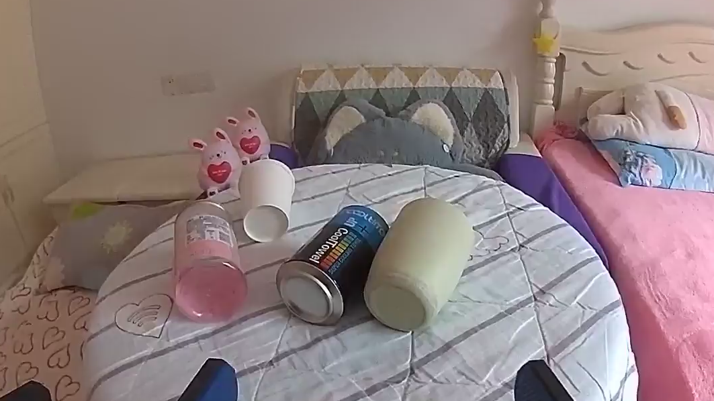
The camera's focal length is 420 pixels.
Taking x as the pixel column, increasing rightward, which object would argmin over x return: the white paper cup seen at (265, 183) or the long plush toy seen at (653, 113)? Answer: The white paper cup
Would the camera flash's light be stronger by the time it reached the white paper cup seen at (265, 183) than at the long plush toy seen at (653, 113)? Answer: Yes
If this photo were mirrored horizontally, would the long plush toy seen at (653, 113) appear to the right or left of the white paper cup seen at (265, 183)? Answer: Left
